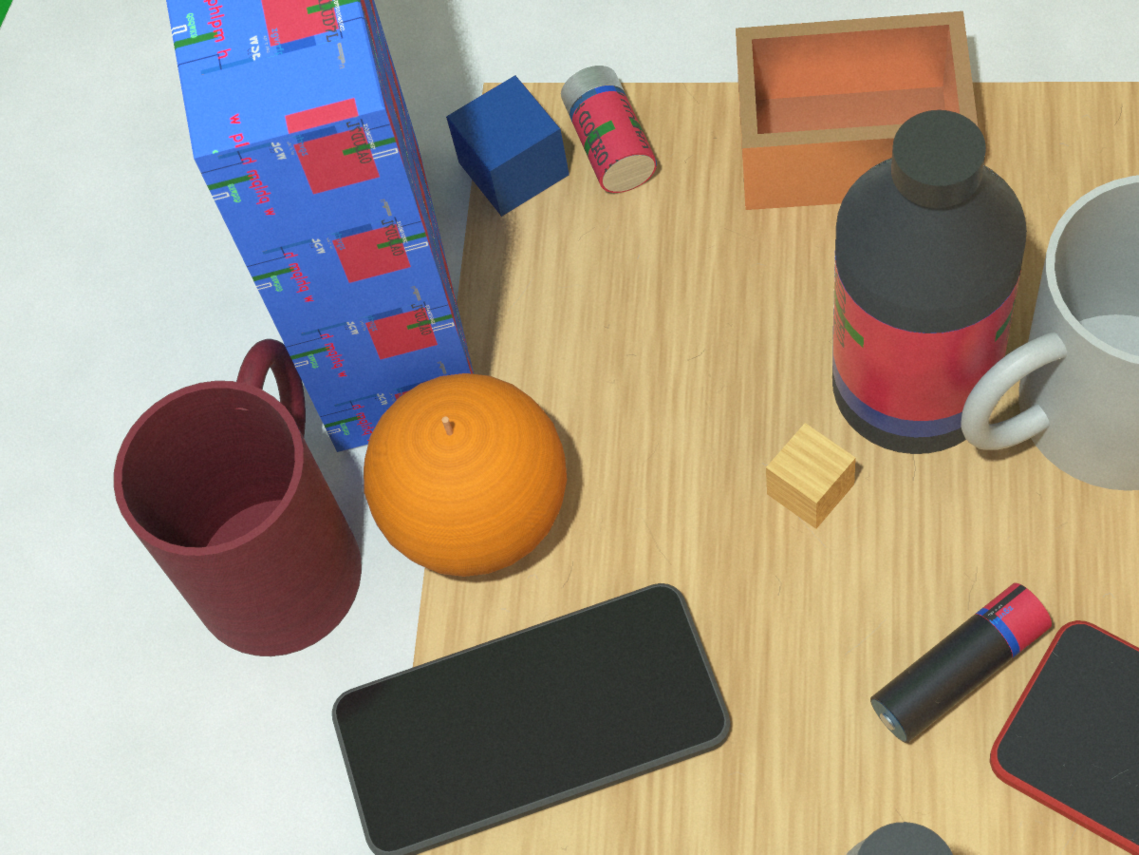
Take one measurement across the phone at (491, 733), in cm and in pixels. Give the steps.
True size ≈ 14.0 cm
Edges: (351, 783), (707, 658)
Size in the image = √((707 - 351)² + (783 - 658)²) = 377 px
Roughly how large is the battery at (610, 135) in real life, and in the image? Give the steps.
True size ≈ 5.6 cm
Edges: (581, 69), (634, 187)
Size in the image = √((634 - 581)² + (187 - 69)²) = 129 px
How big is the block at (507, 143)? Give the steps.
True size ≈ 4.8 cm
Edges: (479, 97), (538, 193)
Size in the image = √((538 - 479)² + (193 - 97)²) = 113 px
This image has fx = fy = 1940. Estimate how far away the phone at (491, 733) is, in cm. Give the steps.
Distance = focal length · true size / size in the image = 1940 · 14.0 / 377 = 72.0 cm
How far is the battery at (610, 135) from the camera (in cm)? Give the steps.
Distance = focal length · true size / size in the image = 1940 · 5.6 / 129 = 84.2 cm
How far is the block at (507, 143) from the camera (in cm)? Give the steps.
Distance = focal length · true size / size in the image = 1940 · 4.8 / 113 = 82.4 cm
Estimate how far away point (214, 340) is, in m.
0.821
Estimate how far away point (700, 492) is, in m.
0.764
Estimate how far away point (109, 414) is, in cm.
81.0
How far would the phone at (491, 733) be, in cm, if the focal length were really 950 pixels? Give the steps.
Distance = focal length · true size / size in the image = 950 · 14.0 / 377 = 35.3 cm
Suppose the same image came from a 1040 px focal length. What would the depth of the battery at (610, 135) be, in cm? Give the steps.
Distance = focal length · true size / size in the image = 1040 · 5.6 / 129 = 45.1 cm
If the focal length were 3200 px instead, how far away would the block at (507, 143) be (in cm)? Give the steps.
Distance = focal length · true size / size in the image = 3200 · 4.8 / 113 = 135.9 cm
